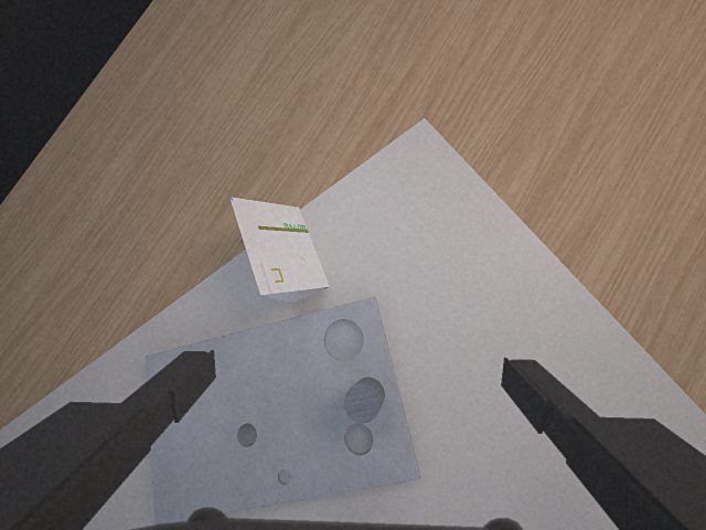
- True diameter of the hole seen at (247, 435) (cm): 1.6
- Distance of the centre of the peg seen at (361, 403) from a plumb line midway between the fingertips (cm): 3.1
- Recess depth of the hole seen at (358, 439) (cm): 0.5
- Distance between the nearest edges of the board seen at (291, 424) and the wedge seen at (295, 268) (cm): 1.3
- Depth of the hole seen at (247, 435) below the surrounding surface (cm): 0.8
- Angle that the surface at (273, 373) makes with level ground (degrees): 0
